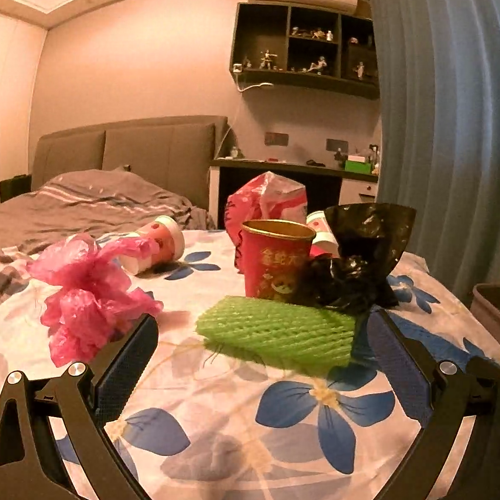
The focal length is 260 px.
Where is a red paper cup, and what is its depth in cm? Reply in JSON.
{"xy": [276, 248], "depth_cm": 22.0}
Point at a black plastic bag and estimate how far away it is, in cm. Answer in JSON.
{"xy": [349, 282], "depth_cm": 22.2}
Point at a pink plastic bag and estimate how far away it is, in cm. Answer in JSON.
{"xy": [94, 308], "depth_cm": 16.8}
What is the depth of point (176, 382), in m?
0.16
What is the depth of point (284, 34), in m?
1.40
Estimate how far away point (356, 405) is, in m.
0.15
